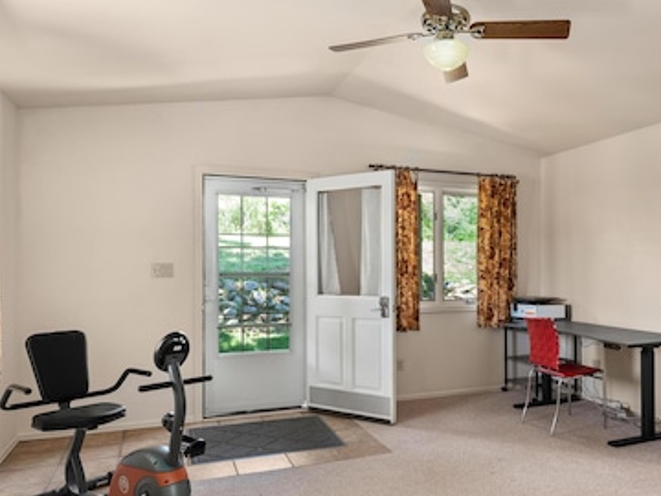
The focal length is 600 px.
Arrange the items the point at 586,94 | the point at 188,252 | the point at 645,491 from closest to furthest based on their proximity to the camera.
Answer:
the point at 645,491 < the point at 586,94 < the point at 188,252

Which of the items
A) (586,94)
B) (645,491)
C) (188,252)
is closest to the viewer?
(645,491)

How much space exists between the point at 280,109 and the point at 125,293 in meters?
1.94

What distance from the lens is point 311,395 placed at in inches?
205

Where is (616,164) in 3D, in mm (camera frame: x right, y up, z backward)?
(2450, 718, -4931)

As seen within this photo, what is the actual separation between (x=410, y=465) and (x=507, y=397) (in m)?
2.03

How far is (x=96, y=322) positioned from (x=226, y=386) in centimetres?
114

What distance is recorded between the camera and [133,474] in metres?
2.81

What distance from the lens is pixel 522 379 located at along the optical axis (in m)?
5.76

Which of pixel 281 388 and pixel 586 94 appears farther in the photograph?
pixel 281 388

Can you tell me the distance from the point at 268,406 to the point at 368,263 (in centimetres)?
153

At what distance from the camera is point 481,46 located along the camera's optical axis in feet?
12.3

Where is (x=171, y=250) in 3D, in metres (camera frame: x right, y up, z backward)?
(-1.23, -0.03, -4.97)

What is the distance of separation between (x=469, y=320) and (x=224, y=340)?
226 cm

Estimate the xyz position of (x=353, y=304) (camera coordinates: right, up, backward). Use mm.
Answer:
(202, -465, -4969)

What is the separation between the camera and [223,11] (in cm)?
325

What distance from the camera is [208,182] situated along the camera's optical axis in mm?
5179

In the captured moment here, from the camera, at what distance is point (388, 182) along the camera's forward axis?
479cm

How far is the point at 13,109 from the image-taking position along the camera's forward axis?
462 cm

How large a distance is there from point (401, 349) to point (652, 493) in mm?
2703

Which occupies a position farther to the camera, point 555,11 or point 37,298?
point 37,298

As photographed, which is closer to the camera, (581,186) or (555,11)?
(555,11)

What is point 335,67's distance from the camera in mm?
4441
